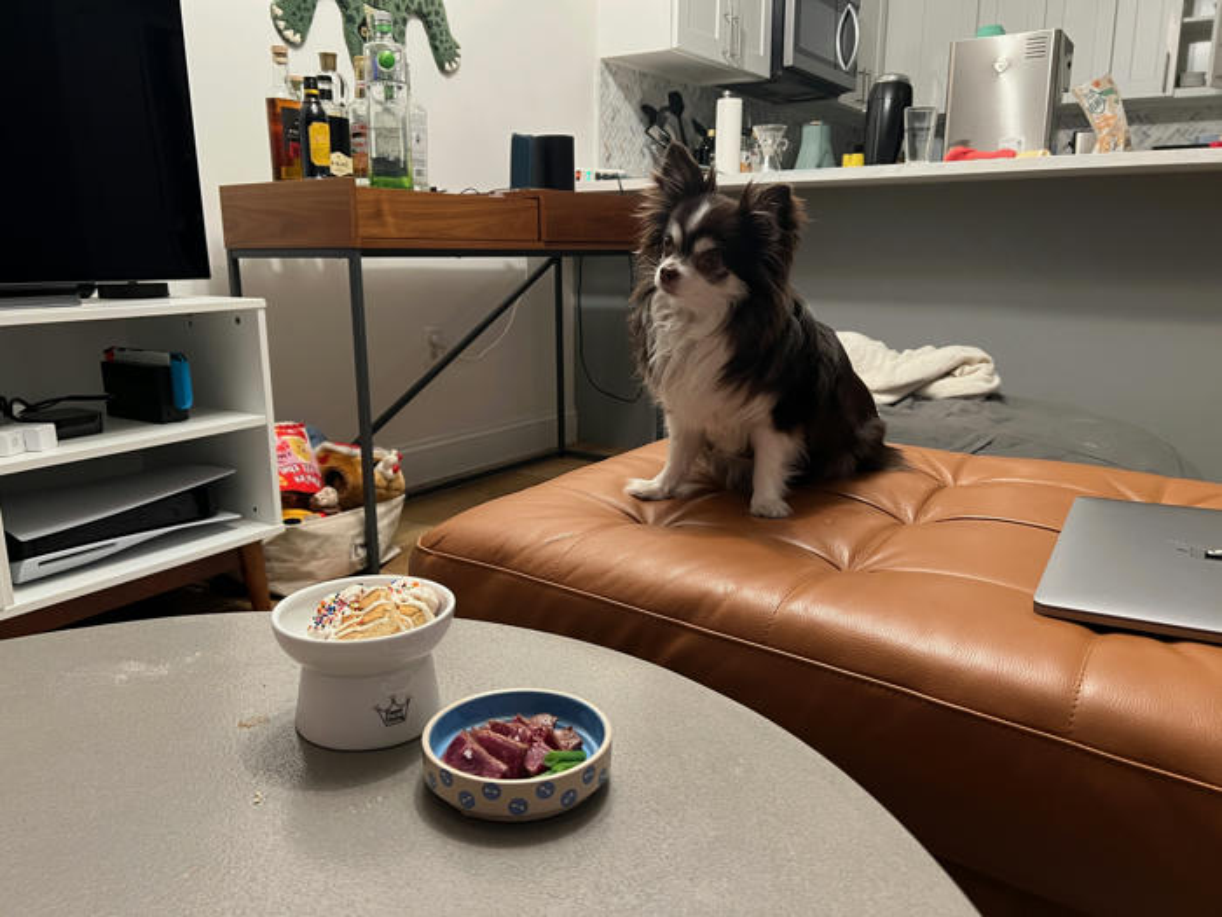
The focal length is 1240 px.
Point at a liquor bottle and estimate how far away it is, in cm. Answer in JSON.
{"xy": [386, 109], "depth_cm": 251.3}
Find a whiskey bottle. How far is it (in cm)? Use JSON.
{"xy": [283, 121], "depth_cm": 248.0}
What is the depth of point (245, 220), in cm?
249.1
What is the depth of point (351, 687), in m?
1.184
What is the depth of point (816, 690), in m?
1.461
